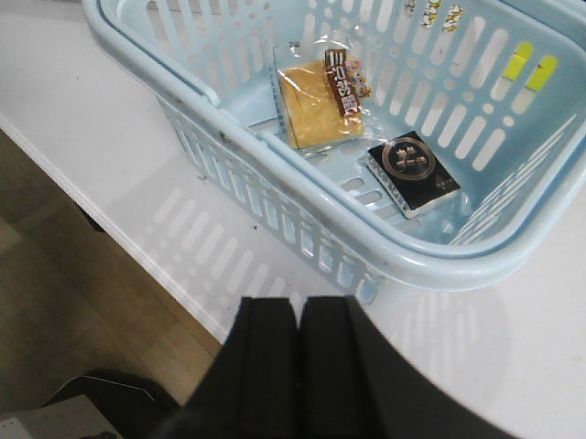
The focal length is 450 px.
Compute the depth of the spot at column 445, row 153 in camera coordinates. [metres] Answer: 0.431 metres
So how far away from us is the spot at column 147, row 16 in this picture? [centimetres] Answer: 33.6 centimetres
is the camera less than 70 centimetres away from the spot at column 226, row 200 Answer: yes
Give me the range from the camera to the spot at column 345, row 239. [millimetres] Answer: 220 millimetres
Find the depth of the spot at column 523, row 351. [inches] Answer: 14.6 inches
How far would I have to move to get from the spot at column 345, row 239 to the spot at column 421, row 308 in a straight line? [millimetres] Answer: 199 millimetres
